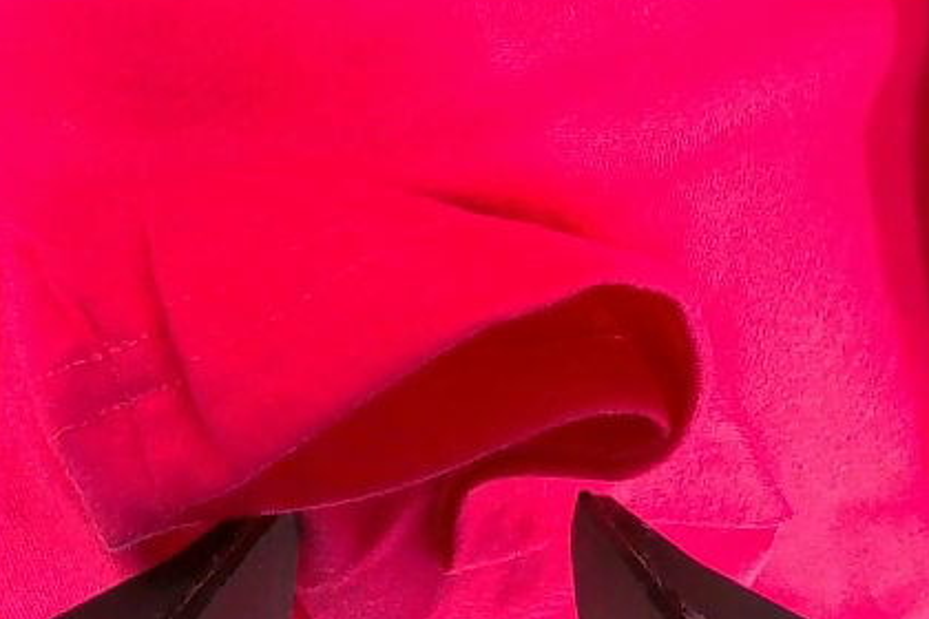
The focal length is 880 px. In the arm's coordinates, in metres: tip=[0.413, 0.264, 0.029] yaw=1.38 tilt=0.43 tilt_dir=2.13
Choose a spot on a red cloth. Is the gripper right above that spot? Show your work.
Red cloth: pixel (461, 381)
Spot straight below the gripper: (413, 476)
Error right in the picture ≈ 0.003 m
Error up in the picture ≈ 0.029 m
Picture right, in the arm's axes = (cos(yaw), sin(yaw)) = (cos(1.38), sin(1.38)) = (0.190, 0.982)
Picture up, in the arm's axes = (-sin(yaw), cos(yaw)) = (-0.982, 0.190)
Move = error right × picture right + error up × picture up = 0.003 × (0.190, 0.982) + 0.029 × (-0.982, 0.190) = (-0.028, 0.008) m
New position = tip + move = (0.413, 0.264) + (-0.028, 0.008) = (0.385, 0.272) m
Distance to move = √((-0.028)² + 0.008²) = 0.029 m
Lined up (within 0.02 m)? 0.029 ≥ 0.02, so no
